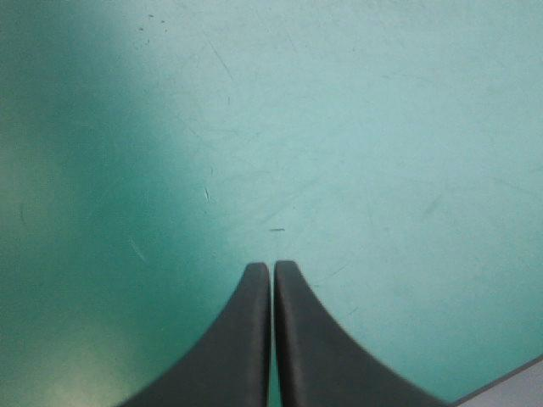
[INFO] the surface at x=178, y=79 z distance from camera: 270 mm.
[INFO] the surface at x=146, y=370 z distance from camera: 224 mm.
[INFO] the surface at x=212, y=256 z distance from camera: 240 mm.
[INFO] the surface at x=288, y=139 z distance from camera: 260 mm.
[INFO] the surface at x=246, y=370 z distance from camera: 68 mm.
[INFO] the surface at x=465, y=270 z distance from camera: 241 mm.
